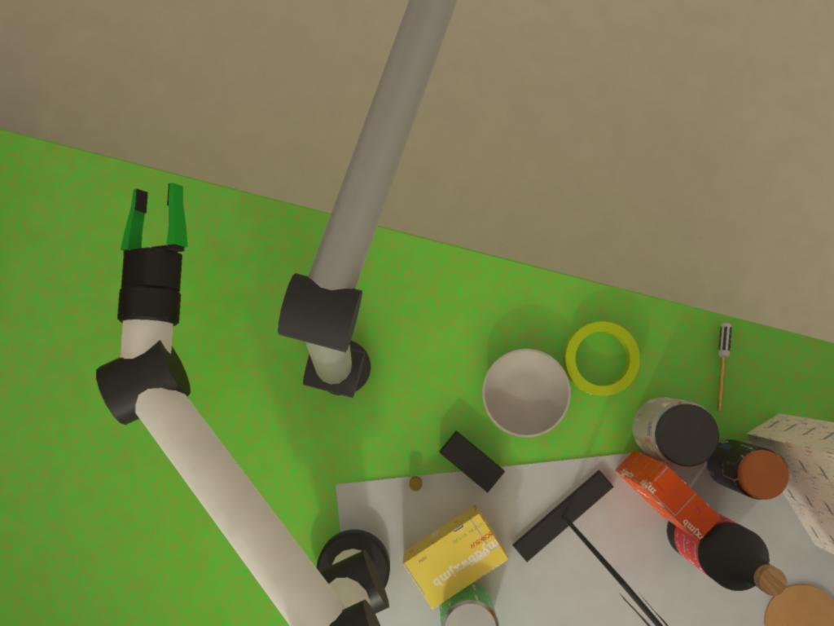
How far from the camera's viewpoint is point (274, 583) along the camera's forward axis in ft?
3.37

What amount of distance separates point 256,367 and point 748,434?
695mm

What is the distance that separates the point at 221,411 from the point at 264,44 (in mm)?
964

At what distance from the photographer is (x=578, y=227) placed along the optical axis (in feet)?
6.55

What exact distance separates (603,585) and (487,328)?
15.43 inches

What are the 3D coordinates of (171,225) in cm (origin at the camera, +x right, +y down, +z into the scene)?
(-29.3, -10.5, 114.8)

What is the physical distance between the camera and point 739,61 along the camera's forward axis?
201.1 centimetres

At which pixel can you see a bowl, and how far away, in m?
(526, 393), 1.350 m

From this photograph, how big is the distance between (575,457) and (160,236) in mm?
664

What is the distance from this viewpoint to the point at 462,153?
200.4cm

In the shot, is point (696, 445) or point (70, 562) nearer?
point (696, 445)

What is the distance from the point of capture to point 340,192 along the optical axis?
903 mm

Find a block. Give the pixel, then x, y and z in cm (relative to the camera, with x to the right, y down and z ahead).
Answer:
(471, 461), at (7.6, 20.4, 132.1)

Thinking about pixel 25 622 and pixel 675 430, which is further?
pixel 25 622

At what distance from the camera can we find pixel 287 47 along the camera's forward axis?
2014mm

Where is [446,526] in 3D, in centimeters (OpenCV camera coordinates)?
(4.1, 29.3, 131.9)

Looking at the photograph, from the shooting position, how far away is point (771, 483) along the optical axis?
47.46 inches

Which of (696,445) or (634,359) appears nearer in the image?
(696,445)

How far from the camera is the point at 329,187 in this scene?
2001mm
